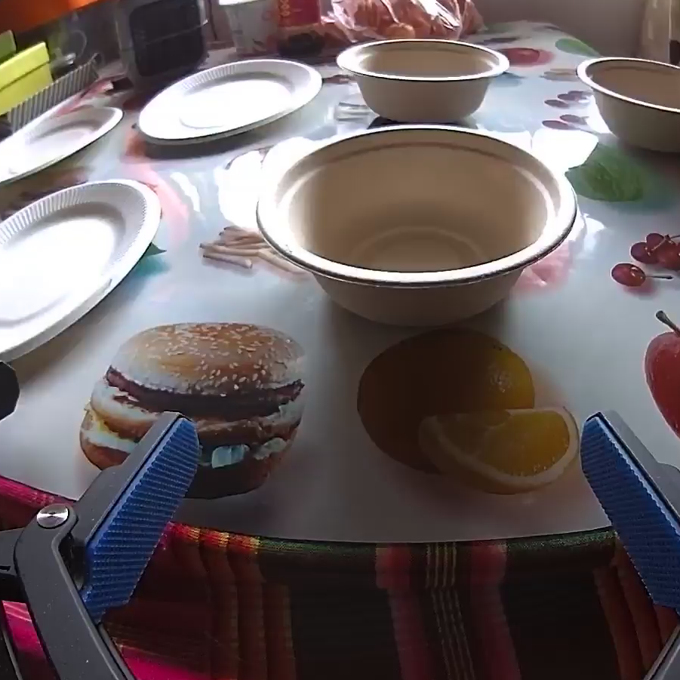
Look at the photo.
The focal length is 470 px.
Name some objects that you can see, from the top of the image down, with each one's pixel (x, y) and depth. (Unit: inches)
1. beige paper bowl: [406, 81]; 11.2 in
2. white paper plate: [220, 101]; 15.9 in
3. beige paper bowl: [401, 226]; 9.4 in

